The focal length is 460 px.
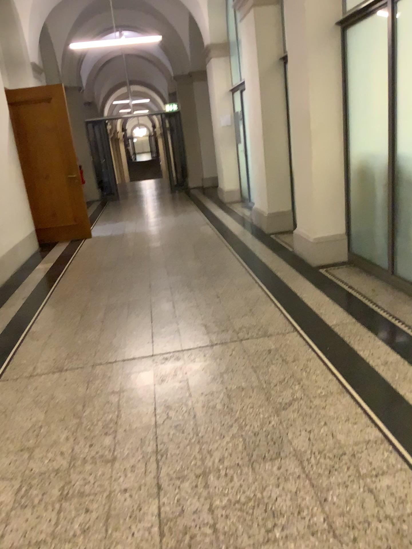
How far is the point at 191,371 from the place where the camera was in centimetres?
282

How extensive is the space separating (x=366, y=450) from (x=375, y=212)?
7.85ft

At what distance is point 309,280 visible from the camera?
4.17 meters

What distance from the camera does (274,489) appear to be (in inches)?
71.3

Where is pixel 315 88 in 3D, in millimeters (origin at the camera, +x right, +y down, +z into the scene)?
(993, -1692, 4168)

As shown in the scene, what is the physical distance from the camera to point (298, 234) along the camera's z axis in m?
4.77

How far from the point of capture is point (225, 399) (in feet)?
8.13

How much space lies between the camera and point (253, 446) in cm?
208

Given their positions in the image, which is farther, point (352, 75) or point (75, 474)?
point (352, 75)

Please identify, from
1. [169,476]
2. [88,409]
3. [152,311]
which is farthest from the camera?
[152,311]

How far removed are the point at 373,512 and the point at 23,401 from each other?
6.51ft

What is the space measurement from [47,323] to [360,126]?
10.6ft

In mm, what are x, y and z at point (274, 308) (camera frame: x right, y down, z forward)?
(542, 287, 3641)

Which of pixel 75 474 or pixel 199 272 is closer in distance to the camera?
pixel 75 474

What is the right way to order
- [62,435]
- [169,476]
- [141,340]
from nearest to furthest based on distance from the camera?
[169,476] < [62,435] < [141,340]

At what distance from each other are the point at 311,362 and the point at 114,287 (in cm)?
250

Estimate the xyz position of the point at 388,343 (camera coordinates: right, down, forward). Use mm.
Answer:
(1147, 444, 2881)

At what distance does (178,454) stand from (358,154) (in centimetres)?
318

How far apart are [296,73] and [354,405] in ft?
10.3

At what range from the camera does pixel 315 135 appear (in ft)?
14.0

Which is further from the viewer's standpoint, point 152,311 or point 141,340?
point 152,311

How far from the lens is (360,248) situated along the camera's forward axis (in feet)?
13.9

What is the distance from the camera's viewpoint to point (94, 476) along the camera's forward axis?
6.56ft
